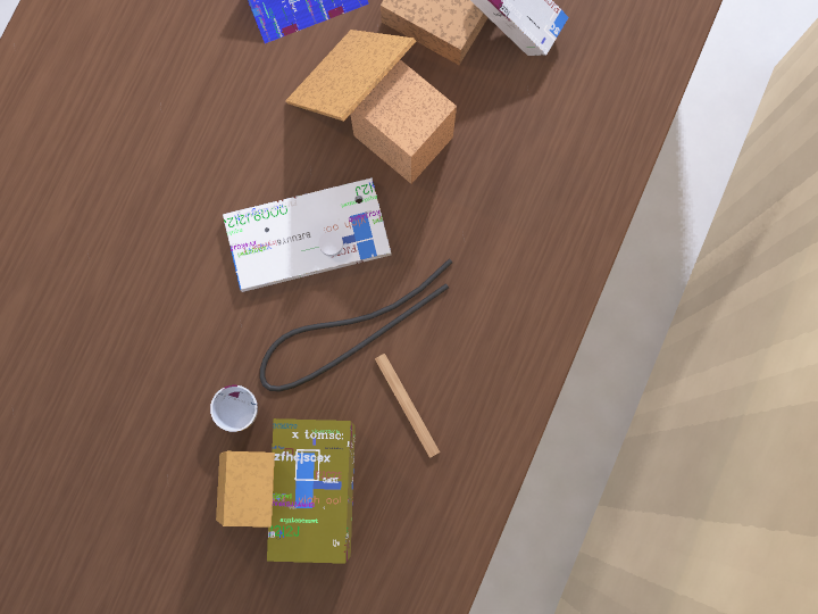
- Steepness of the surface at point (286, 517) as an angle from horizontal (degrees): 0
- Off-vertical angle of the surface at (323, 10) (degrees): 56
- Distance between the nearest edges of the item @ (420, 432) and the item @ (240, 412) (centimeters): 12.5
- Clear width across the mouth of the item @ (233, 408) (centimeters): 4.2
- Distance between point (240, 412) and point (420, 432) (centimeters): 18.2
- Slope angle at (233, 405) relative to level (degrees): 0
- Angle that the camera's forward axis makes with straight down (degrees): 9
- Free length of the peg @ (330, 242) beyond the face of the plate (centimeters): 1.0
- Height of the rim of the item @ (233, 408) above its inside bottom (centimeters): 2.5
